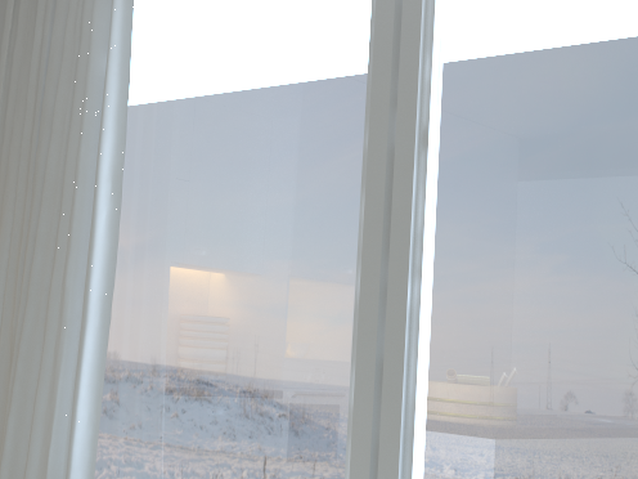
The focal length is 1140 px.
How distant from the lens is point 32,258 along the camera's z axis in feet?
12.2

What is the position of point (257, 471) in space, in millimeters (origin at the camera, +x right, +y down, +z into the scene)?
(-176, 658, 3266)

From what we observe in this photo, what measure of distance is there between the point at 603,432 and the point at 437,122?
2.89 feet

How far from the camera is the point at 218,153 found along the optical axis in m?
3.51

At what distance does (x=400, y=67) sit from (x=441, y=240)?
0.48 metres

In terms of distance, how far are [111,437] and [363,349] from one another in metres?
1.06

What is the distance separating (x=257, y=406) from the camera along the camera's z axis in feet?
10.8

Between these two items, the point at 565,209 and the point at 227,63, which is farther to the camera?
the point at 227,63

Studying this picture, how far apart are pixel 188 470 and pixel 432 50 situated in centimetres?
144

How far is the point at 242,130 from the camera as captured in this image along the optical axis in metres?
3.46

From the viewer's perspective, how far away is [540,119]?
112 inches

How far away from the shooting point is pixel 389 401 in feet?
9.77

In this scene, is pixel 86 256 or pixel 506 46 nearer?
pixel 506 46

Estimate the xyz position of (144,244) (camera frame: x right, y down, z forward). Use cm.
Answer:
(-57, 2, 368)

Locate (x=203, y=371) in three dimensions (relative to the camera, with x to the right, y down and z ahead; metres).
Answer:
(-0.35, 0.40, 3.44)

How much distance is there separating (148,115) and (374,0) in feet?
3.11

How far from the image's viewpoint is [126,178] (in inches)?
148

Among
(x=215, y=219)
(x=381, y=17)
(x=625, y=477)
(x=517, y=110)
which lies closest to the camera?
(x=625, y=477)

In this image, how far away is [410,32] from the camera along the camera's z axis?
10.1 feet

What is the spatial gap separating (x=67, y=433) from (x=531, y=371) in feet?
5.05

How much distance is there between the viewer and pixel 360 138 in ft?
10.4

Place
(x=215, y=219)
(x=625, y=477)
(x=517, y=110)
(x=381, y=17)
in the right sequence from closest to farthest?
(x=625, y=477)
(x=517, y=110)
(x=381, y=17)
(x=215, y=219)

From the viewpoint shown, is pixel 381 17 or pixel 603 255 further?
pixel 381 17
